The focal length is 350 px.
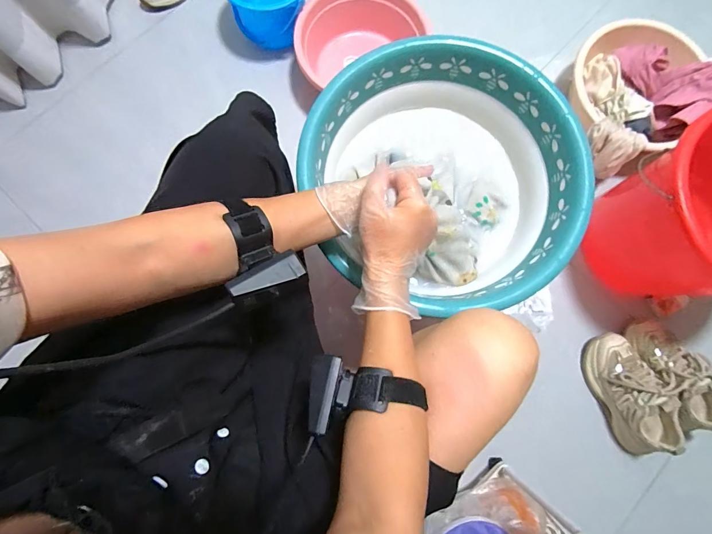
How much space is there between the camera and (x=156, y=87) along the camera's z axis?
2.993 ft

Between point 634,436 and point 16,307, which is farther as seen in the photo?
point 634,436

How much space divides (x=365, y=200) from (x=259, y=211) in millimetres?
102

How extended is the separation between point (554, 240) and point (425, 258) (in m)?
0.169

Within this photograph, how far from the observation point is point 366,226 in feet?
1.128

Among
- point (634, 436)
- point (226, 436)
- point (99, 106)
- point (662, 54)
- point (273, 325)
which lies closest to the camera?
point (226, 436)

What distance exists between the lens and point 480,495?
68.0 cm

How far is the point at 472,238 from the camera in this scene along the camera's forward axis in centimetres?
54.0

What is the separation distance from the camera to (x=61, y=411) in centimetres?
31.5

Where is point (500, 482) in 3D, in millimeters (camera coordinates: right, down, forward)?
(288, 430, 697)

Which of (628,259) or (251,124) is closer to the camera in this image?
(251,124)

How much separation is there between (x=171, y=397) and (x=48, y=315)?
0.176 metres

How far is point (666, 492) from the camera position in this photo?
83.7 cm

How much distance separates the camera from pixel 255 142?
0.368 metres

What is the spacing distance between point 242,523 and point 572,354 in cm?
86.8

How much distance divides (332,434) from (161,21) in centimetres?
107.9

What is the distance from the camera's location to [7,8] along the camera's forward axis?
2.402ft

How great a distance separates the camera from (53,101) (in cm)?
87.9

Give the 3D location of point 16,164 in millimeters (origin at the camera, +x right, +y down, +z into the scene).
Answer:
(-856, -258, 878)

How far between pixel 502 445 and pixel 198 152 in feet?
3.216

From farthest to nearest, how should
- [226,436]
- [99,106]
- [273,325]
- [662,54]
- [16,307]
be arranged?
[99,106]
[662,54]
[273,325]
[226,436]
[16,307]

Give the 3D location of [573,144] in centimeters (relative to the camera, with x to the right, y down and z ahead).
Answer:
(29.0, -16.4, 46.5)
